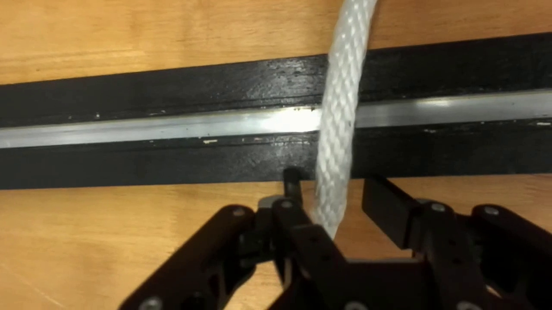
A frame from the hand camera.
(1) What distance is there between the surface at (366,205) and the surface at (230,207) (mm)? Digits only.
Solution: 85
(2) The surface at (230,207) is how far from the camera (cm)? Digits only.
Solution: 12.0
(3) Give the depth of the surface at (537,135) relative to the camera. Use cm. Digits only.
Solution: 15.2
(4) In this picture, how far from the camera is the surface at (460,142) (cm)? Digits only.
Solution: 15.8
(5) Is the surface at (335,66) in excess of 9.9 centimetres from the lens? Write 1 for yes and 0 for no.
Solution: 1
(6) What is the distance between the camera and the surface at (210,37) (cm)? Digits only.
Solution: 23.8
